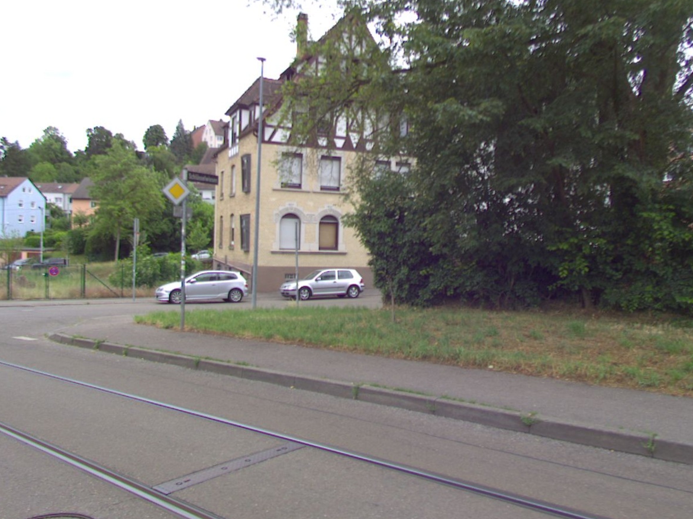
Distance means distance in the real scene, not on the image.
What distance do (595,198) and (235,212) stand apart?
2655 cm

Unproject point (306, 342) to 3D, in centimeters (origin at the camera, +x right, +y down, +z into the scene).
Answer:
(-66, 134, 977)

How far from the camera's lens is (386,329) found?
9932 mm

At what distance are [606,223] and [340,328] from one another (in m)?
5.22

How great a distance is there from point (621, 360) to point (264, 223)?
24.7 metres

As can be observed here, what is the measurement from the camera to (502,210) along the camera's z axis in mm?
11769

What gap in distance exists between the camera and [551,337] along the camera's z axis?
8347 mm

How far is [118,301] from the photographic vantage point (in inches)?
1091

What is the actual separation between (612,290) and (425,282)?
4027 mm

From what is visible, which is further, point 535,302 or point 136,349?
point 535,302

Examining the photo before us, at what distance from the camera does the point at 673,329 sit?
957 cm

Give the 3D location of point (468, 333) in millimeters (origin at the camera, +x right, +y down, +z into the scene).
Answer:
(1835, 1076, 8925)

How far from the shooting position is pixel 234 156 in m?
35.6

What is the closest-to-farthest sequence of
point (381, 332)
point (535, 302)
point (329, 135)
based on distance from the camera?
point (381, 332)
point (535, 302)
point (329, 135)

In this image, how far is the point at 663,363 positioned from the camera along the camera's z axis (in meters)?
7.02

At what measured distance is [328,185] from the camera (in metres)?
32.1

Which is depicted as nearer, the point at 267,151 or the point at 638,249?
the point at 638,249

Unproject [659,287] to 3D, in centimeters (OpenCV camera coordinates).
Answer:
(562, 49, 1069)

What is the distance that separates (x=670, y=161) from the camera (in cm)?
1085

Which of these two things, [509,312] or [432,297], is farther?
[432,297]

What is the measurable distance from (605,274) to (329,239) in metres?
22.1

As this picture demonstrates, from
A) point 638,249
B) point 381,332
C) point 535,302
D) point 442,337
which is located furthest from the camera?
point 535,302

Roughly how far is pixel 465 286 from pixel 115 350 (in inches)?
280
